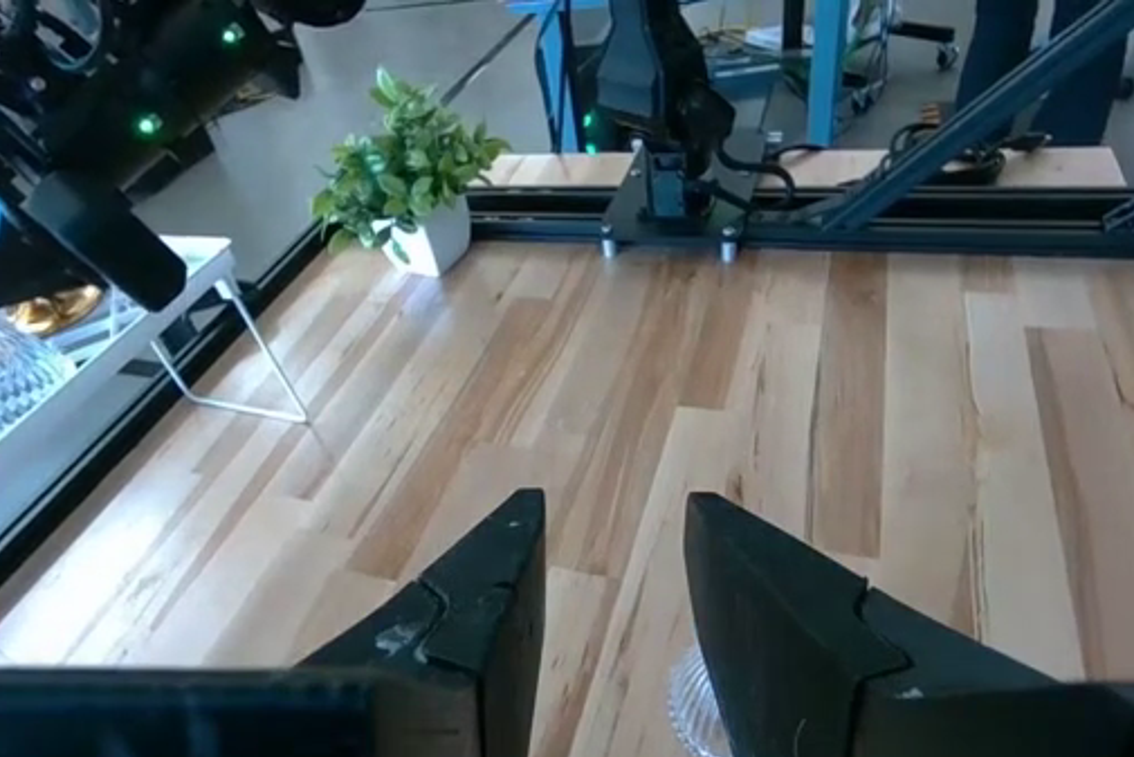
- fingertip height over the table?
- The tips are 0.268 metres up.
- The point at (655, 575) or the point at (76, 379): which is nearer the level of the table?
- It's the point at (655, 575).
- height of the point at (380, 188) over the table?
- It's 0.106 metres up.
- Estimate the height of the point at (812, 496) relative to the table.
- It's 0.000 metres up.
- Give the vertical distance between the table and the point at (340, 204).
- Its height is 0.090 metres.
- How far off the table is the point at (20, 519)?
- Its height is 0.018 metres.
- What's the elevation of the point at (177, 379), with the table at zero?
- Its height is 0.020 metres.
